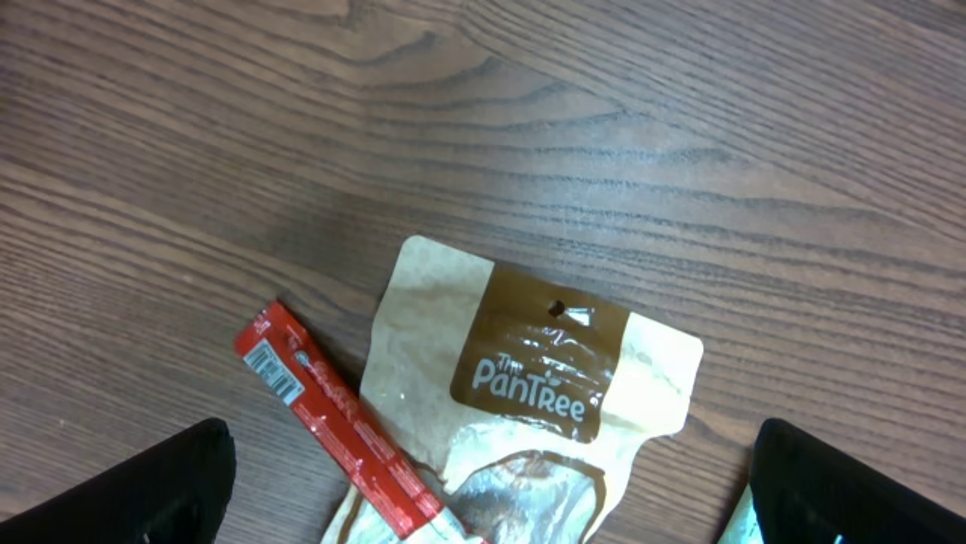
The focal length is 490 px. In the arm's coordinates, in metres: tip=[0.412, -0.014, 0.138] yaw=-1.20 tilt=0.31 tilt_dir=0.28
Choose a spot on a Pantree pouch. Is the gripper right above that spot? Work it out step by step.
Pantree pouch: at (524, 380)
Going straight down, the gripper lands at: (474, 306)
Error right in the image ≈ 0.023 m
Error up in the image ≈ -0.030 m
Image right, in the arm's axes = (cos(yaw), sin(yaw)) = (cos(-1.20), sin(-1.20)) = (0.362, -0.932)
Image up, in the arm's axes = (-sin(yaw), cos(yaw)) = (0.932, 0.362)
Move = error right × image right + error up × image up = 0.023 × (0.362, -0.932) + (-0.030) × (0.932, 0.362) = (-0.020, -0.032) m
Target = tip + move = (0.412, -0.014) + (-0.020, -0.032) = (0.392, -0.046) m
Distance to move = √((-0.020)² + (-0.032)²) = 0.038 m
Lined up (within 0.02 m)? 0.038 ≥ 0.02, so no
